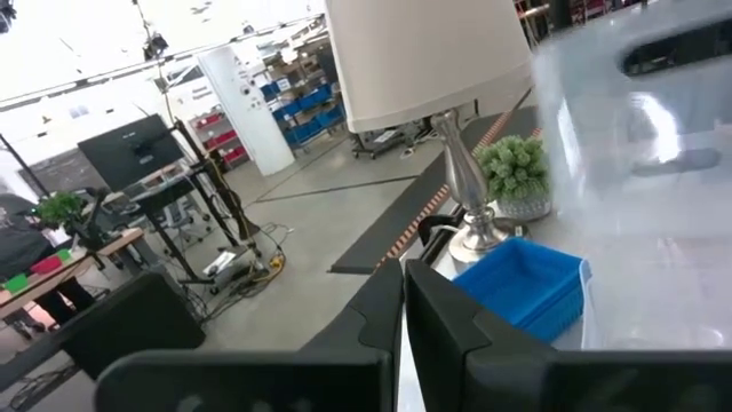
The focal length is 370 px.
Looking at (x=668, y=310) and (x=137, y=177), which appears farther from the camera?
(x=137, y=177)

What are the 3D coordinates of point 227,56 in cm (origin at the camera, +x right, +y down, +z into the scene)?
(-198.3, -213.0, 512.6)

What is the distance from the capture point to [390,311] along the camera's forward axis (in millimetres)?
71

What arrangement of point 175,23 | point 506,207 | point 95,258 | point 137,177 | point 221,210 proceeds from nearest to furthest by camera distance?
point 506,207 → point 95,258 → point 137,177 → point 221,210 → point 175,23

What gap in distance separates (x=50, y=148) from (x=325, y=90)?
3.61 m

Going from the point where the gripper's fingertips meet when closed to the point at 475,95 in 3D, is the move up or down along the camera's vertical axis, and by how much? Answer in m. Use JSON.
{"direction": "up", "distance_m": 0.145}

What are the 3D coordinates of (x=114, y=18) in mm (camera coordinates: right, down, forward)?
(-3012, -2257, 4333)

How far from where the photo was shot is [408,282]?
9.0 cm

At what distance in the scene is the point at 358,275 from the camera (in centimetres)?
252.6

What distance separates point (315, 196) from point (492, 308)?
13.871ft

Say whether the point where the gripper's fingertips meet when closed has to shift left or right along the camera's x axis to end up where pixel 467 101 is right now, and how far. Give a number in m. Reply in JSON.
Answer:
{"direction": "right", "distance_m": 0.098}

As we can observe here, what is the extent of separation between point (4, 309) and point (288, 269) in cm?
170.8

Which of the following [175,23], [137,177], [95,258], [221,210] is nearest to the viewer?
[95,258]

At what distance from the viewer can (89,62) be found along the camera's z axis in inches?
167.69

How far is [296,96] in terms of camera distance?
227.30 inches

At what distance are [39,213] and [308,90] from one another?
397.7 cm

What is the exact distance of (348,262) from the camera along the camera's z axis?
2746mm

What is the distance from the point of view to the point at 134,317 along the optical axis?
2300 mm

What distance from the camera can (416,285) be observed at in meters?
0.09

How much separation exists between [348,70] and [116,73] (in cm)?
519.6

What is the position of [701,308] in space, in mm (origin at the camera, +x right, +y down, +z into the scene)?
(346, 103, 381)

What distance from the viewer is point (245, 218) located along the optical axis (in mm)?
3602

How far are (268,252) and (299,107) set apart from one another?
9.987 feet

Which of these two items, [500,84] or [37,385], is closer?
[500,84]

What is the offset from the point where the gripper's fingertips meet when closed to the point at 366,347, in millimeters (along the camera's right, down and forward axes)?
(-11, 3, -52)

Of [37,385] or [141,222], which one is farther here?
[141,222]

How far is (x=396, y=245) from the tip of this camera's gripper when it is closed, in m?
2.58
